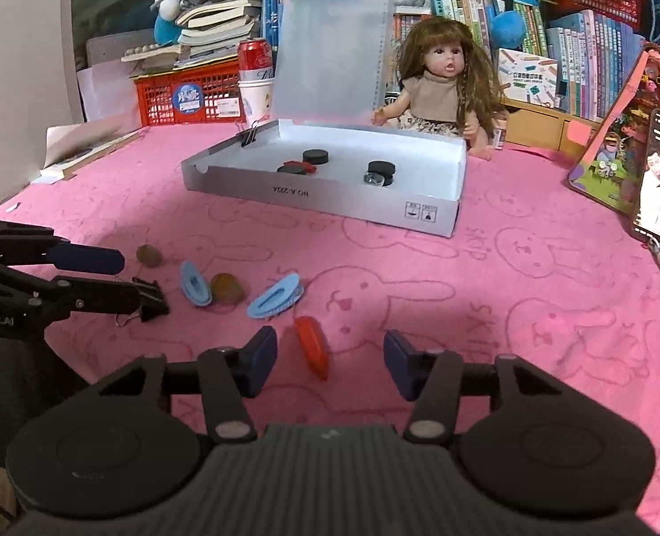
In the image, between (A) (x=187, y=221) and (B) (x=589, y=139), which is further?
(B) (x=589, y=139)

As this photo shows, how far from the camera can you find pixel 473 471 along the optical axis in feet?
0.145

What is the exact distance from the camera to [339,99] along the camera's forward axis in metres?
0.541

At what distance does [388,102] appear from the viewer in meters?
0.529

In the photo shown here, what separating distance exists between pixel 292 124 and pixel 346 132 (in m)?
0.093

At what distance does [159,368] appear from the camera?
7.9 centimetres

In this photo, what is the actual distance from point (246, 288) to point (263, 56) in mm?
507

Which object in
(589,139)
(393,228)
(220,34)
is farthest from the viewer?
(220,34)

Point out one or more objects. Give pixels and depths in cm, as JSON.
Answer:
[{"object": "black binder clip", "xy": [149, 300], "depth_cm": 19.6}, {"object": "red clip", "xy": [312, 347], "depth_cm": 17.4}, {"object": "white tray box", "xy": [317, 197], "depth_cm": 29.7}]

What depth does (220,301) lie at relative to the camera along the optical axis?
0.207m

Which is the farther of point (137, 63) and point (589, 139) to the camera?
point (137, 63)

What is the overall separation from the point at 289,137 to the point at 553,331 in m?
0.465

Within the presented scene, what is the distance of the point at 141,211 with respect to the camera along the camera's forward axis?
32.3 centimetres

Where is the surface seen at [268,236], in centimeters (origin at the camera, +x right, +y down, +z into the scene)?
(-5.2, -2.6, 27.4)

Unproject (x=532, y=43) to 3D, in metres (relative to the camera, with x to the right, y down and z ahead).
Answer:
(0.397, -0.433, 0.445)

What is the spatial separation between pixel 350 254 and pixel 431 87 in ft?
1.263

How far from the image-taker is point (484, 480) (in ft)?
0.136

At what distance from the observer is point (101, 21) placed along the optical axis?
1.751 ft
